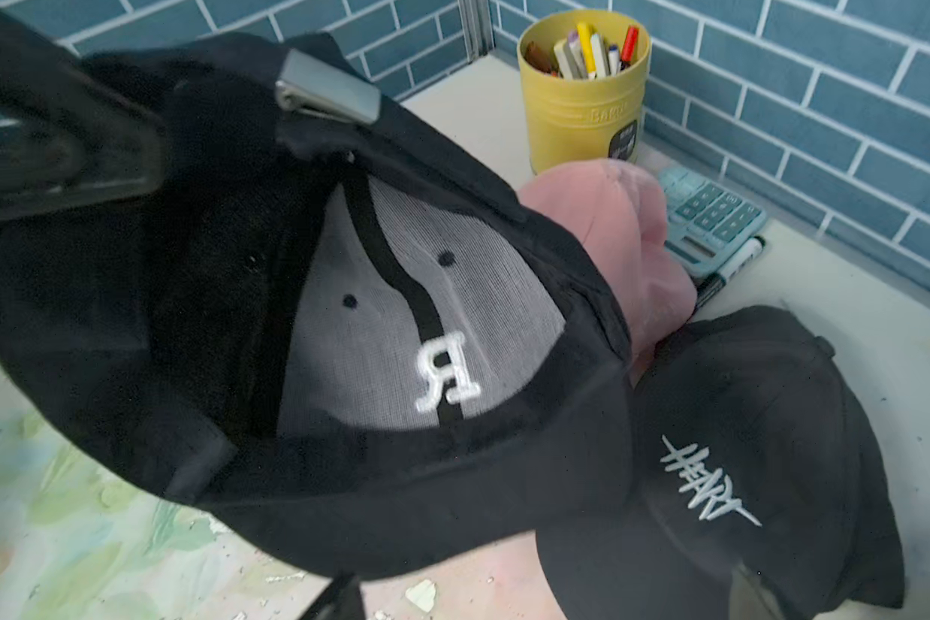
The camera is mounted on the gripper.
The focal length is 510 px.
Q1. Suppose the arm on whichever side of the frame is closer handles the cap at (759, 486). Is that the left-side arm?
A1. No.

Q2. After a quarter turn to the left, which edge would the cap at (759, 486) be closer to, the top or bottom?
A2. Top.

